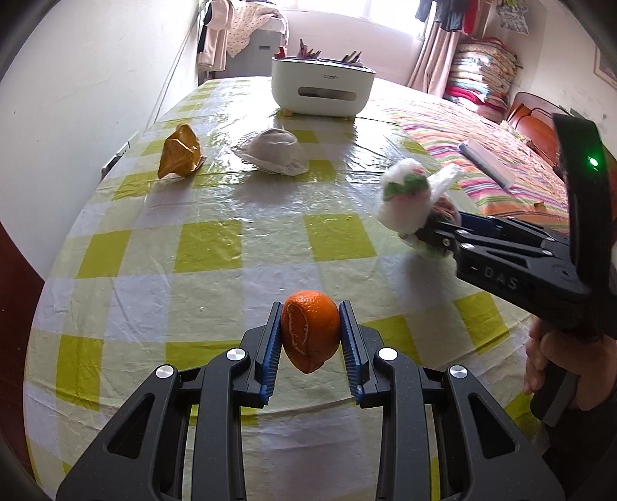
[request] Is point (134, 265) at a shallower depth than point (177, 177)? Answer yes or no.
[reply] Yes.
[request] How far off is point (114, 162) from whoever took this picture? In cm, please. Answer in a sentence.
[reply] Point (114, 162) sits about 46.0 cm away.
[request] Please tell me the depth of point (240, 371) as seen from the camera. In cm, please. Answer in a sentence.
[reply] I'd say 7.0 cm.
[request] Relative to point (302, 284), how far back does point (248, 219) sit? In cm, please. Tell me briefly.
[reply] Estimated 3.7 cm.
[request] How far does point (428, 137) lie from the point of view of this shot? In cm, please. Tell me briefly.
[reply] Estimated at 46.4 cm.
